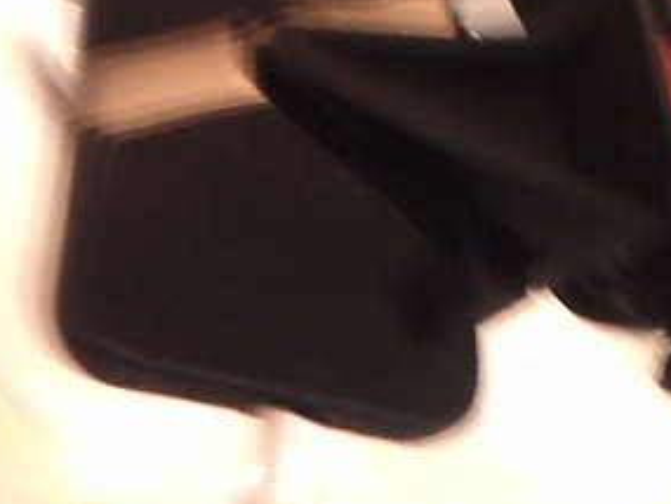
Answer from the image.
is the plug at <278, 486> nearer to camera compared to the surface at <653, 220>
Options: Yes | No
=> Yes
